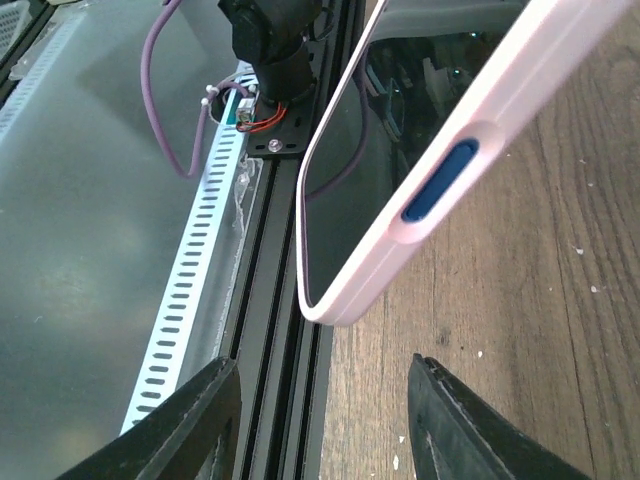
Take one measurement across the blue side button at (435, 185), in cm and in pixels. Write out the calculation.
Actual size ≈ 1.8 cm
Edge pixels: (407, 222), (473, 139)
Apparent size = √((473 − 407)² + (222 − 139)²) = 106 px
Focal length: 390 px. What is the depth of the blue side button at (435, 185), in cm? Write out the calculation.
Depth = focal length × actual size / apparent size = 390 × 1.8 / 106 = 6.6 cm
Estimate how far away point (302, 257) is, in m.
0.113
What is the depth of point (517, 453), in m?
0.054
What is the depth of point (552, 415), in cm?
26.5
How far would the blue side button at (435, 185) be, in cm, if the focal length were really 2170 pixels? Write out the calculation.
Depth = focal length × actual size / apparent size = 2170 × 1.8 / 106 = 36.8 cm
